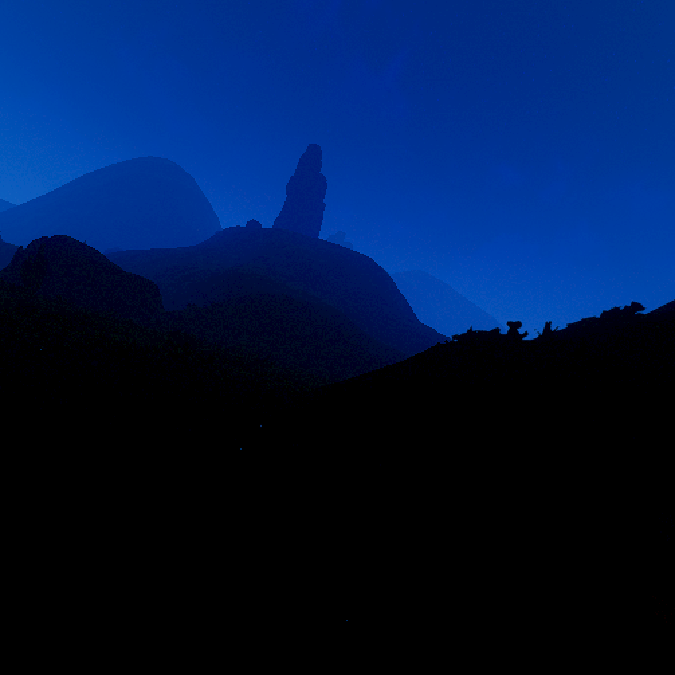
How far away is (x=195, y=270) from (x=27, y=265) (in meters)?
39.3

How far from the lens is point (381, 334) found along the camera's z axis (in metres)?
64.9

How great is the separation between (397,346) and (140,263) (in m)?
44.9

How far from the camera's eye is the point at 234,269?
2332 inches

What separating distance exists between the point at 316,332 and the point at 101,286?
757 inches

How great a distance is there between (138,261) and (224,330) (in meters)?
47.6

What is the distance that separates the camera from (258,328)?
37463 mm

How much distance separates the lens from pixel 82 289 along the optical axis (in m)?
31.4

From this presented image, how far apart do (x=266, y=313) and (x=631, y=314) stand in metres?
30.5

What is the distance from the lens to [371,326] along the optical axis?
6469 cm

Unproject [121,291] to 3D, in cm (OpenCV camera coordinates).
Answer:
(-1688, -356, 3261)

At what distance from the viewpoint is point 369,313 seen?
6823cm

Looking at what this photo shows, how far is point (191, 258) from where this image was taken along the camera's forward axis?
71.3 metres

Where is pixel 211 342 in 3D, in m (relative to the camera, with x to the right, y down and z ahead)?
(-8.39, 0.36, 28.16)

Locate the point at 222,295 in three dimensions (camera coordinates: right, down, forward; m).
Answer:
(-12.35, -4.45, 45.29)

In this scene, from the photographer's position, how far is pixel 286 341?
123 feet

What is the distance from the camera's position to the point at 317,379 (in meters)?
23.7

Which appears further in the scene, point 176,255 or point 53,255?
point 176,255

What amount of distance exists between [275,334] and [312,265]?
36735 millimetres
